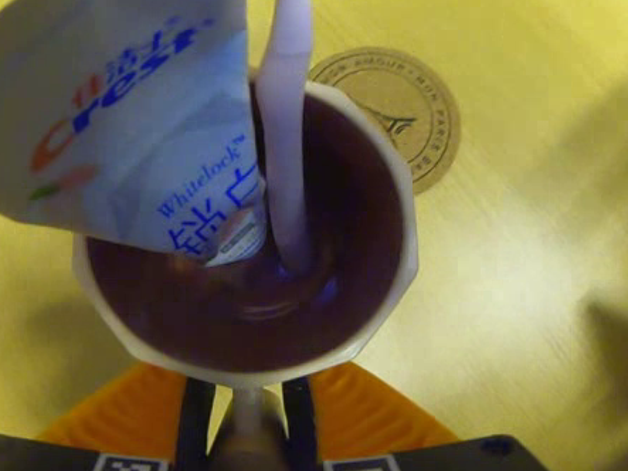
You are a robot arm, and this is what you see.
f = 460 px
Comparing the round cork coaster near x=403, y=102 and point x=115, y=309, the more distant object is the round cork coaster near x=403, y=102.
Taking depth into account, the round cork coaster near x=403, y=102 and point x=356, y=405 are 18 cm apart.
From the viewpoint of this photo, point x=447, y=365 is 22 cm away.
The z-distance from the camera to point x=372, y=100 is 23 cm.
